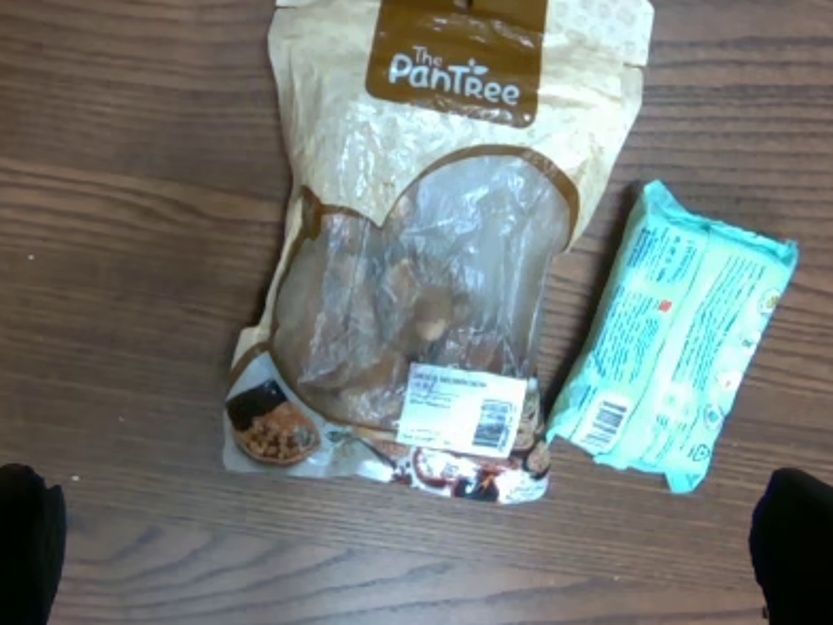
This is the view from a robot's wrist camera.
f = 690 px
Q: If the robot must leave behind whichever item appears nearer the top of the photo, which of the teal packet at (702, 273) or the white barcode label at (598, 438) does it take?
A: The white barcode label
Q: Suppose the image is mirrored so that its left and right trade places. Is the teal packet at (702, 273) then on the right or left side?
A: Left
